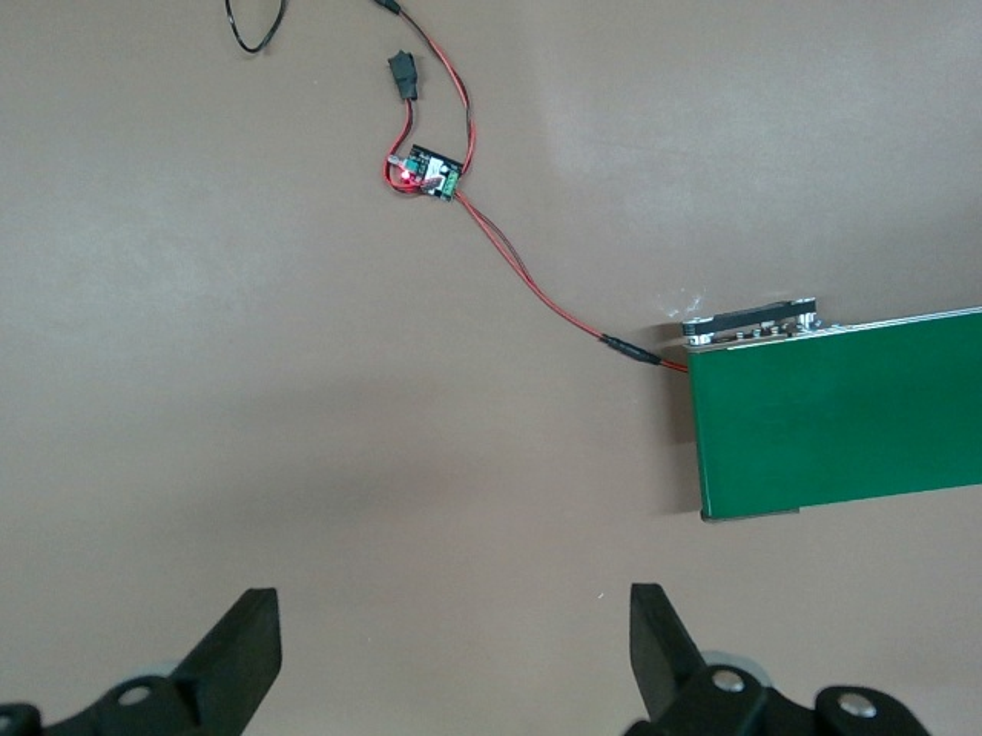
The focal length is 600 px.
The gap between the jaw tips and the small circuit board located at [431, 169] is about 17.4 inches.
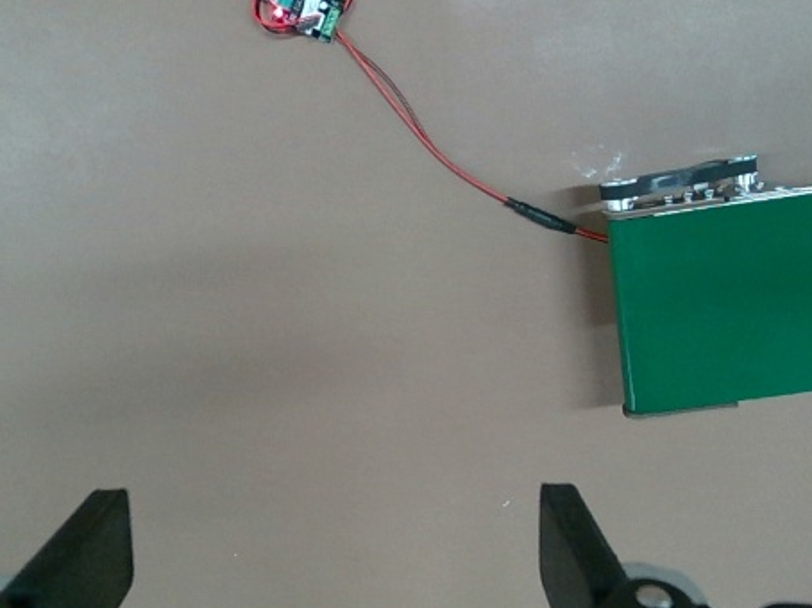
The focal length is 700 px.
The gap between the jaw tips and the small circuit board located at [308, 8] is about 17.3 inches.
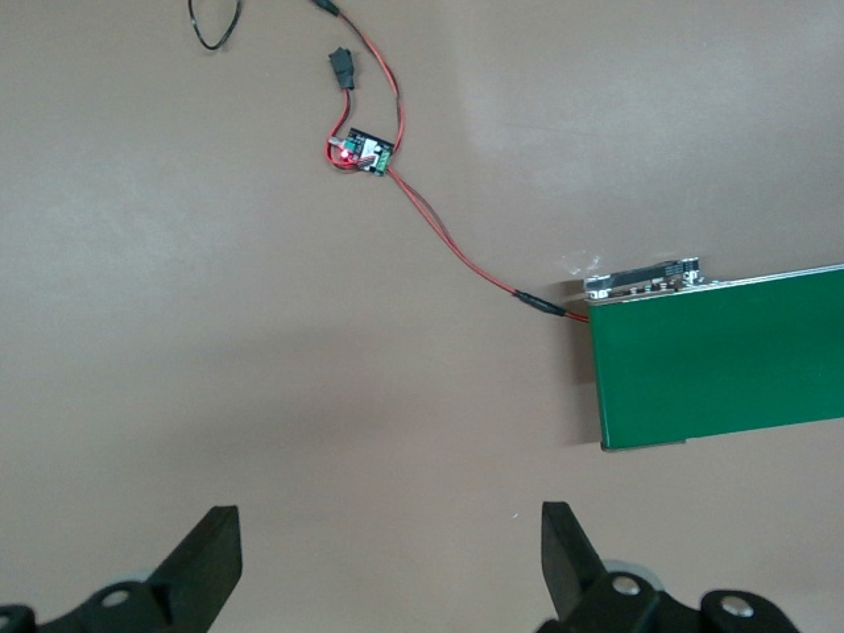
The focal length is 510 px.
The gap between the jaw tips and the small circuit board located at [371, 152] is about 17.2 inches.
